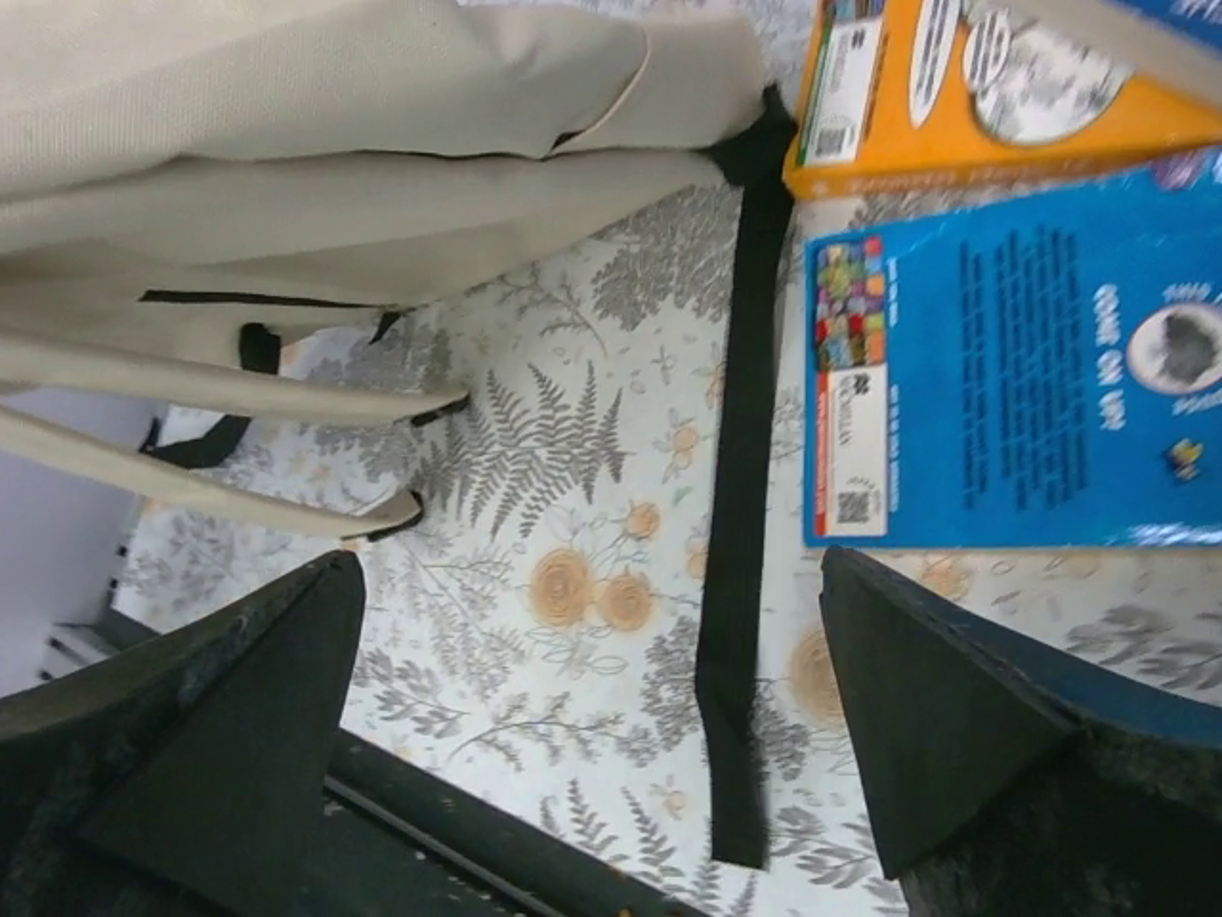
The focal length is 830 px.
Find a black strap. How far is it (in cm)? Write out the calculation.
Pixel: (741, 497)
Opposite edges: (730, 861), (748, 128)
Apparent size = √((748 - 730)² + (861 - 128)²) = 733 px
Actual size ≈ 31.5 cm
Distance from the camera = focal length × actual size / apparent size = 830 × 31.5 / 733 = 35.7 cm
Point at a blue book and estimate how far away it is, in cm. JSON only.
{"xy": [1095, 383], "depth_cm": 27.7}
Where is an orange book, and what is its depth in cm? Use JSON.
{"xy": [999, 96], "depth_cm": 31.7}
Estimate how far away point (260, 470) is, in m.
0.602
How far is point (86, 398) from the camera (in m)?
0.740
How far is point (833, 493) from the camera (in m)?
0.323
